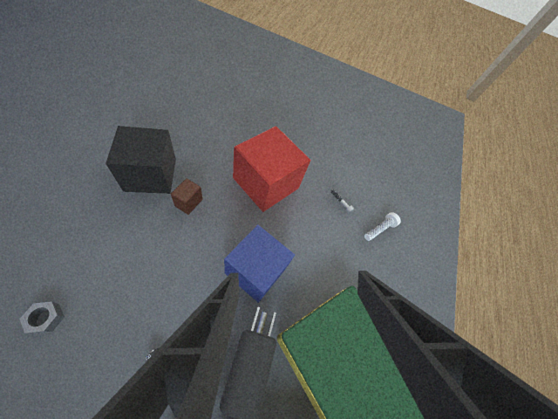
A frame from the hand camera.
the sponge at (346, 363) distance from lens ... 18.5 centimetres.
depth of the nut at (34, 314) ... 18.6 centimetres.
depth reading for the block at (258, 262) ... 19.8 centimetres.
the cube at (268, 168) z-depth ... 22.9 centimetres.
